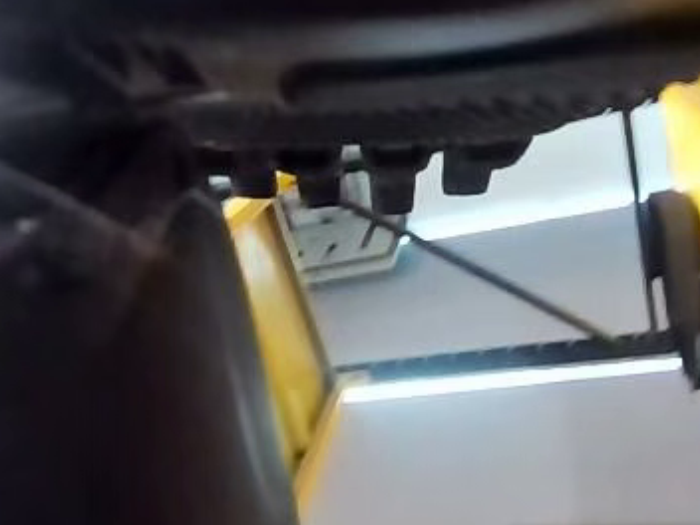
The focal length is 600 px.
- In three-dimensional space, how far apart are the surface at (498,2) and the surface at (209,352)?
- 3.9 cm.
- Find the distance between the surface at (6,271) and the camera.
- 4.1 cm.
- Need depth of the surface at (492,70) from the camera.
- 5.6 cm.
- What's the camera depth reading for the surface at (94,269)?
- 4.5 cm.
